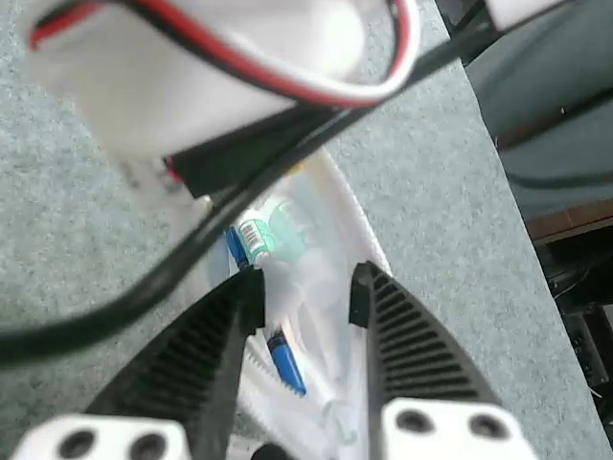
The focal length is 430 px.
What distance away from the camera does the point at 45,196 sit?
0.260 meters

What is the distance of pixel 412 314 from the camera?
4.36 inches

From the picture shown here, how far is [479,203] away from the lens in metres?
0.446

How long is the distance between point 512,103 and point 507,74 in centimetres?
5.7

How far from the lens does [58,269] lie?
0.254 metres

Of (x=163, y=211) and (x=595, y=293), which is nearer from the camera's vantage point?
(x=163, y=211)

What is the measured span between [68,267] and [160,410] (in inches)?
8.14

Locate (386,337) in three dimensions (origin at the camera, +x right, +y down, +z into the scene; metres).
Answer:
(0.020, 0.027, 0.103)

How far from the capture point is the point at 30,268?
248 millimetres

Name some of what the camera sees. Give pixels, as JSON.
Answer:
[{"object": "green-and-white stick", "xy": [266, 231]}, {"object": "pouch", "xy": [321, 255]}, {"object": "blue pen", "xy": [287, 361]}]

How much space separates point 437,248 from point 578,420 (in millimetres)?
231

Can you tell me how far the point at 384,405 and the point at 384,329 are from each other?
0.085 ft

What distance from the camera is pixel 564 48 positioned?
72.6 cm

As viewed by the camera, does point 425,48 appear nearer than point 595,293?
Yes

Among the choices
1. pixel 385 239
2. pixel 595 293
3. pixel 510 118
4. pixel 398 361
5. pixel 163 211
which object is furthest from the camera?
pixel 595 293

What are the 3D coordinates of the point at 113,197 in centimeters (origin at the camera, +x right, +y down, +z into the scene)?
(-12.0, -1.8, 27.8)

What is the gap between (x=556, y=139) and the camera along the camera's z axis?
79.4cm

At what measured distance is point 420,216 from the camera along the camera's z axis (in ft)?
1.319
